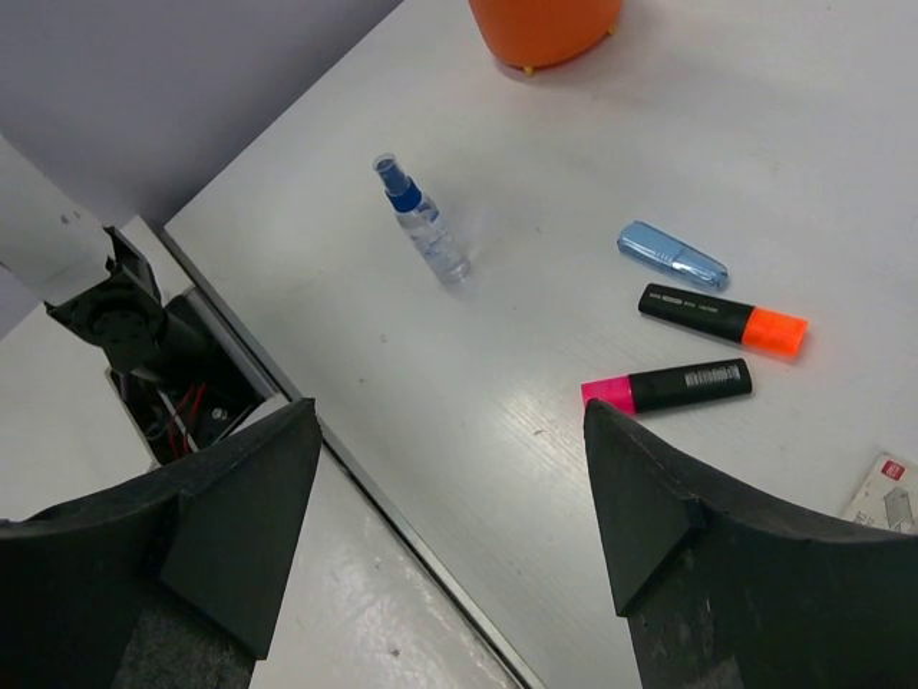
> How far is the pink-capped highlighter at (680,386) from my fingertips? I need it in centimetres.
24.9 cm
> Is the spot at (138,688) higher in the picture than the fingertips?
no
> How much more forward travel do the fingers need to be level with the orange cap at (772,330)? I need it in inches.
5.9 in
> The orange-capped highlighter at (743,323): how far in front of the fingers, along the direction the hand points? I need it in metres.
0.159 m
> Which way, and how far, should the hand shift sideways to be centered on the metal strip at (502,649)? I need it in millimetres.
25 mm to the right
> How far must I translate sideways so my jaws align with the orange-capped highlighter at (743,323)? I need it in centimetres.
17.9 cm to the right
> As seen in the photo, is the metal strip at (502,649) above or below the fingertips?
below
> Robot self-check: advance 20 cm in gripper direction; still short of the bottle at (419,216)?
yes
